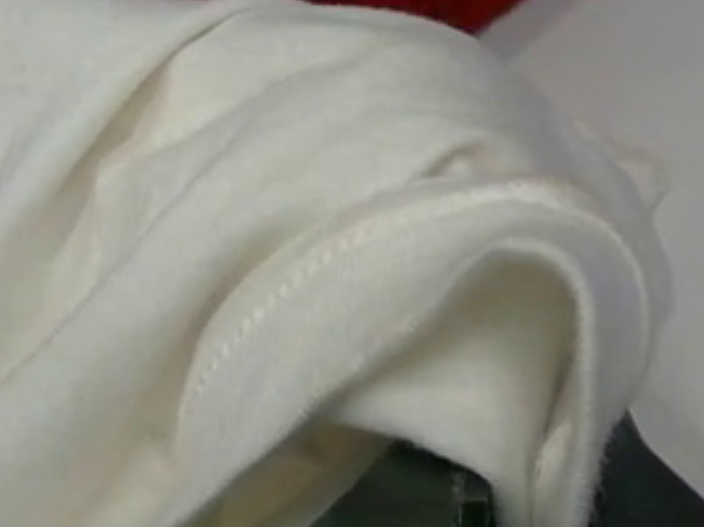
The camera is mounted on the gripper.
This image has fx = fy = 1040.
Can you tell how far the spot at column 122, row 404 is from the camera? roughly 127 mm
Which of the spot at column 230, row 459 and the spot at column 119, row 301 is at the front, depth-wise? the spot at column 230, row 459
What depth would a depth sensor at the camera report for the spot at column 243, row 467? roughly 105 mm
What's the depth to the spot at column 175, row 246? roughly 127 mm
